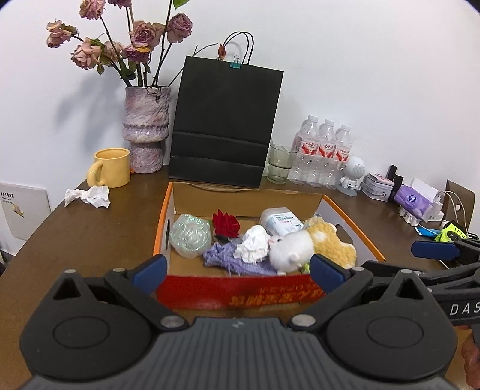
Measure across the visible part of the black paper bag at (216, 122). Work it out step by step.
True size ≈ 25.2 cm
Edges: (174, 115), (272, 132)
Apparent size = √((272 - 174)² + (132 - 115)²) = 99 px
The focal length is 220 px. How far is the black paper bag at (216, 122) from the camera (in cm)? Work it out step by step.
Distance from the camera = focal length · true size / apparent size = 220 · 25.2 / 99 = 56.0 cm
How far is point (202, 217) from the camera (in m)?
0.45
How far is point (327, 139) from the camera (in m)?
0.66
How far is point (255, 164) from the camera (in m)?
0.60
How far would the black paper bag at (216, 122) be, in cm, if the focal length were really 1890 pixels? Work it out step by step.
Distance from the camera = focal length · true size / apparent size = 1890 · 25.2 / 99 = 481.1 cm
